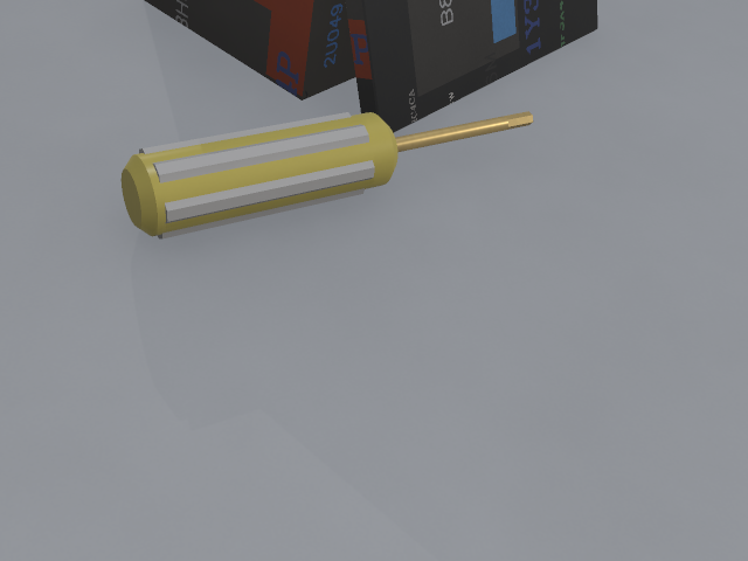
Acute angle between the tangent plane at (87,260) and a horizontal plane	0 degrees
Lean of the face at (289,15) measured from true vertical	0 degrees
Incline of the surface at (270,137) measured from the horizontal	9 degrees
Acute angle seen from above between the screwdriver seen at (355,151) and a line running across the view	30 degrees
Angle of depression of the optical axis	41 degrees
